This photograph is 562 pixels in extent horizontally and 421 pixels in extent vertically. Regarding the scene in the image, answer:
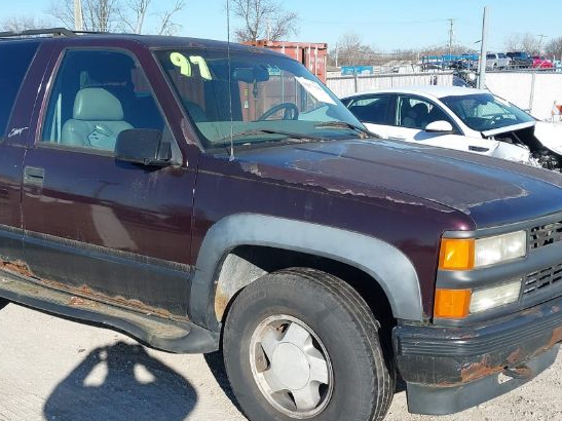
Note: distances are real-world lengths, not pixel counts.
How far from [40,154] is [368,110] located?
617 centimetres

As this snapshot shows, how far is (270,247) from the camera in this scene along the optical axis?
3.55m

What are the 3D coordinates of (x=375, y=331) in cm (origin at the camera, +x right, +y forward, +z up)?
(42, 314, -54)

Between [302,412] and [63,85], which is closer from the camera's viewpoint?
[302,412]

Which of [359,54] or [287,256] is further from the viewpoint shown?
[359,54]

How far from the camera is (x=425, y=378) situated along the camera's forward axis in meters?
3.01

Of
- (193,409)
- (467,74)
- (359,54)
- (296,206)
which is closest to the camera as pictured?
(296,206)

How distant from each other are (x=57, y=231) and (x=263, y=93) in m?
1.51

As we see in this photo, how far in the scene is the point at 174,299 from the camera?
373 cm

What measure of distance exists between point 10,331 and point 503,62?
39.2 m

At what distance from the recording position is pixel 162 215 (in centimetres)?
364

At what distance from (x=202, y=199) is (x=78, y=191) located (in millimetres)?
901

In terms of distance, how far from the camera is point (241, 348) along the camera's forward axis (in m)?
3.47

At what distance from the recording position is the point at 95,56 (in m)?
4.23

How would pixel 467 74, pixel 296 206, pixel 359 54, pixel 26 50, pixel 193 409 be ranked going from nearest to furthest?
pixel 296 206, pixel 193 409, pixel 26 50, pixel 467 74, pixel 359 54

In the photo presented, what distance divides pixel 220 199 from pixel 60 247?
129 centimetres

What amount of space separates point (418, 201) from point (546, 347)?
1019mm

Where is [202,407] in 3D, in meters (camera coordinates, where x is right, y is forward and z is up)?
(-0.44, 3.89, -1.11)

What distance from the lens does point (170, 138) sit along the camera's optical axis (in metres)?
3.69

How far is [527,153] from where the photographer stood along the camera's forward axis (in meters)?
8.13

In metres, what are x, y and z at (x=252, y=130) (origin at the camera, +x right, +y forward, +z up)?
(-0.16, 3.92, 0.44)

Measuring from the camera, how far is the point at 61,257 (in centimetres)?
419

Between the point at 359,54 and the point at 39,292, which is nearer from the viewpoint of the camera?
the point at 39,292
